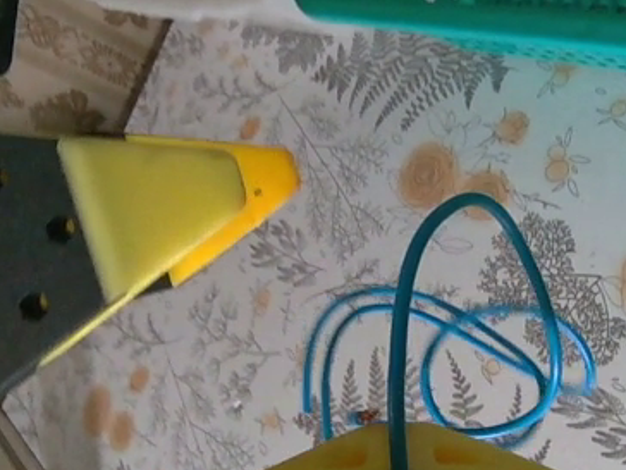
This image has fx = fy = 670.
Taking 300 mm as the threshold, is point 215,174 beyond it from the camera?
nope
How far apart, point to point, are point 107,222 and point 575,346? Give it in millimetres. Number only.
228
Along the viewing direction, how far away is point 310,95? Give it in millimetres. Number only.
471
From where the camera stands, is point 107,398 or point 625,45 closer?
point 625,45
Which one is farther, camera-wise: point 246,24 or point 107,222?
point 246,24
what depth is point 575,346 at
Give it in millimetres. Number only.
297
